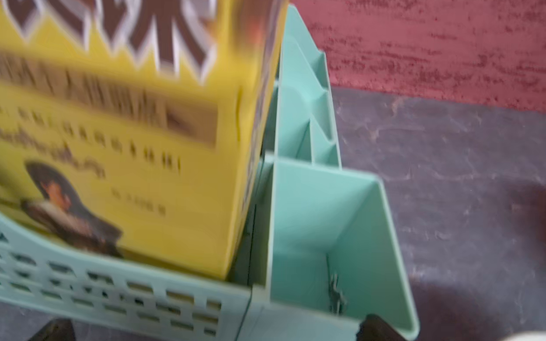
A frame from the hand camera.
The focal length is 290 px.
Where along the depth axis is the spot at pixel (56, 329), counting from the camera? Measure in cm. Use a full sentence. The spot at pixel (56, 329) lies at roughly 8 cm from the camera.
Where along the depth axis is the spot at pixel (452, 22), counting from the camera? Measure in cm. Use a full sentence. The spot at pixel (452, 22) lies at roughly 41 cm from the camera.
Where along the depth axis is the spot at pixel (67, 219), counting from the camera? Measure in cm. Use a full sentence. The spot at pixel (67, 219) lies at roughly 13 cm from the camera.
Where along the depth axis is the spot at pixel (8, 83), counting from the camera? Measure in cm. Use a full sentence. The spot at pixel (8, 83) lies at roughly 8 cm from the camera.
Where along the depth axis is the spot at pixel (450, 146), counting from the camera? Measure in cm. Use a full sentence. The spot at pixel (450, 146) lies at roughly 38 cm from the camera.
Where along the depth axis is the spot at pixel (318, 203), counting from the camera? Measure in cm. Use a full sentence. The spot at pixel (318, 203) lies at roughly 21 cm from the camera.
